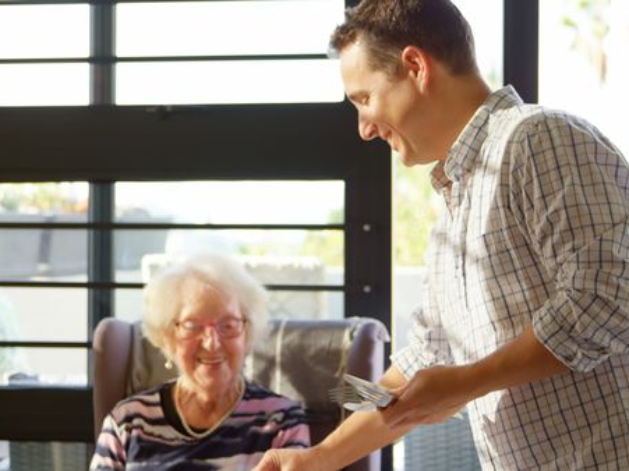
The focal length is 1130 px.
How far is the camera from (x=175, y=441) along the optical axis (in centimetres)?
274

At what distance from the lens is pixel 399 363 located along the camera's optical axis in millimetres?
1818

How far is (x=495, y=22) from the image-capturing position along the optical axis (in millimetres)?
3250

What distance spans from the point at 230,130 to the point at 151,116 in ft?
0.81

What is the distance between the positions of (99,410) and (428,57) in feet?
5.57

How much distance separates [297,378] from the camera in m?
2.93

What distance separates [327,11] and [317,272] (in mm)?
763

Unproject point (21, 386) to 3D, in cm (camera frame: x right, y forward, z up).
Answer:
(-90, 345, -46)

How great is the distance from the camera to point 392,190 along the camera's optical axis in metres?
3.26

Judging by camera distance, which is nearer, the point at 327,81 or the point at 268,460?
the point at 268,460

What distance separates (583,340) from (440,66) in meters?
0.45

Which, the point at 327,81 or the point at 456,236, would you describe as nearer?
the point at 456,236

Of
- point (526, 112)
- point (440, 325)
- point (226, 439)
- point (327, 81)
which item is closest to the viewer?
point (526, 112)

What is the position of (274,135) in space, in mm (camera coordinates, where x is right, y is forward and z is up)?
(-118, 3301, 291)

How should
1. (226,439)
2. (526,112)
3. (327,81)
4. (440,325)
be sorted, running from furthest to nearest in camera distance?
1. (327,81)
2. (226,439)
3. (440,325)
4. (526,112)

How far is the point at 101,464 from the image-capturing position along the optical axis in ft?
8.99

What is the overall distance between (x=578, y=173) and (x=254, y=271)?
2.05m

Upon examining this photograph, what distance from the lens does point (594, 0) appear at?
315cm

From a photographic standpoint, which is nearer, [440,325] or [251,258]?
[440,325]

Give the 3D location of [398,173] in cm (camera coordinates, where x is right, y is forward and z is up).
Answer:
(24, 330, 18)

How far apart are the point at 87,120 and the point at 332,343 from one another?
1.07 metres

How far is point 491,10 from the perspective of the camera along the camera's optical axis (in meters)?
3.25

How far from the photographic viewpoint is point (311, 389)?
2.92m
